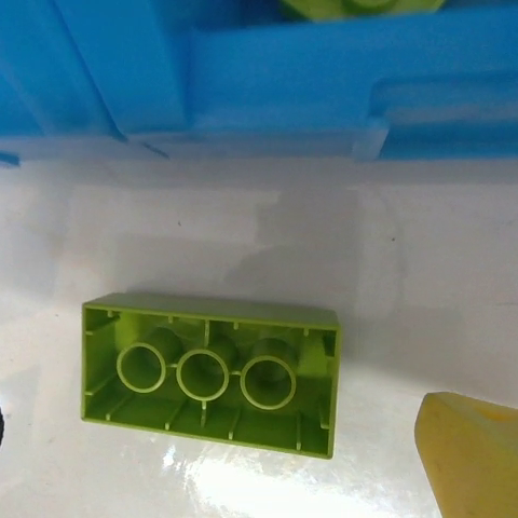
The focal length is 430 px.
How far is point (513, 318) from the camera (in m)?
0.11
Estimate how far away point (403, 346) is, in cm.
11.3
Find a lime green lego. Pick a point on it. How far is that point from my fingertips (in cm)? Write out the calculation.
Where the fingertips would meet: at (206, 410), depth ≈ 9.4 cm
Lime green lego: at (228, 371), depth ≈ 10.7 cm
Forward = object depth - fingertip depth = 10.7 - 9.4 = 1.3 cm
Right of the fingertips ≈ 0.6 cm
Down from the fingertips ≈ -0.5 cm
Straight-line distance = √(forward² + right² + down²) = √(1.3² + 0.6² + (-0.5)²) = 1.5 cm
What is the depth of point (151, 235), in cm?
12.6
